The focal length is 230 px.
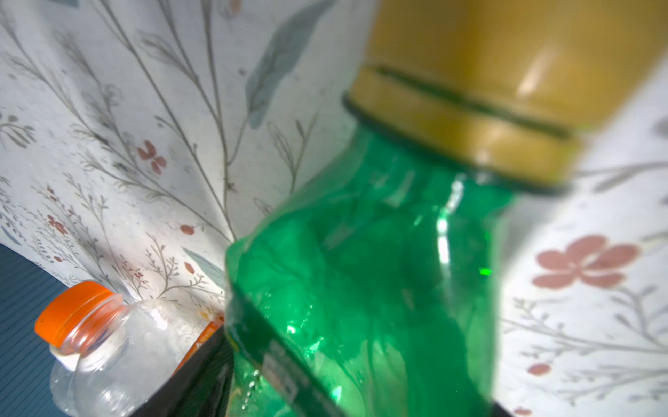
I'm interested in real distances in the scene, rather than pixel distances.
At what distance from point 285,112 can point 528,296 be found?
85 mm

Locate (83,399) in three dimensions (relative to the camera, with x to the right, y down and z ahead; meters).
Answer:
(-0.158, 0.122, 0.155)

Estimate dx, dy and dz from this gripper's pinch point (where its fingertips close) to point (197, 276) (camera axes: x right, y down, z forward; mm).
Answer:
(-67, -13, 33)

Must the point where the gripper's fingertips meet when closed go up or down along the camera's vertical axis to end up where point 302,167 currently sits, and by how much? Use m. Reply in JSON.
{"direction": "up", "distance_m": 0.060}

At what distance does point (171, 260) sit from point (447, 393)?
13.3 cm

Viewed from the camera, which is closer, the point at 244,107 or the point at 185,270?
the point at 244,107

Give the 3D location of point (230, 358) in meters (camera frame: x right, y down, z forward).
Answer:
(-0.031, 0.050, 0.081)

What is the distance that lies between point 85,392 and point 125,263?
0.284ft

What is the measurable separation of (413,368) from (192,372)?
69mm

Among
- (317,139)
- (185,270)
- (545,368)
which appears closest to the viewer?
(317,139)

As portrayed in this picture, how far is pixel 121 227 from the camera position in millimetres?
124

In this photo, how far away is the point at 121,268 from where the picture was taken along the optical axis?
156 millimetres

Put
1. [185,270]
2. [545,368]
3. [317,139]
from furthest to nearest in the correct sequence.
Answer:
[185,270] > [545,368] > [317,139]

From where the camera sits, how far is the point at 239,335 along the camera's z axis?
0.082 m

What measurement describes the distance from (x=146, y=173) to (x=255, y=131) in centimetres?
5.7

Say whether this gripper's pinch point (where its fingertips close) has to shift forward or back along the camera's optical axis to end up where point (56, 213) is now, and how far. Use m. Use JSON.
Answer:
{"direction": "forward", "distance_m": 0.046}

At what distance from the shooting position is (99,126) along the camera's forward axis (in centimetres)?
8.5

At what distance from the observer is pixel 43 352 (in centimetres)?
20.6

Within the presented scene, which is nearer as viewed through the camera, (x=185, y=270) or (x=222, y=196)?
(x=222, y=196)

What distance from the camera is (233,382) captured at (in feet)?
0.270

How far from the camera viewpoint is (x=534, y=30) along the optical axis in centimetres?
3.9

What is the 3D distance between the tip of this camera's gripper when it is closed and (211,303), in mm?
82

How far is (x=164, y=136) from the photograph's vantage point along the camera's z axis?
0.078 m

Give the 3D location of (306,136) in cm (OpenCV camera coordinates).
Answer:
(-0.4, -1.7, 6.2)

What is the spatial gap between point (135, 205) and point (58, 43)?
0.059 m

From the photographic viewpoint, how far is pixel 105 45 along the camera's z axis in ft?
0.215

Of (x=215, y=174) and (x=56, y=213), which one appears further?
(x=56, y=213)
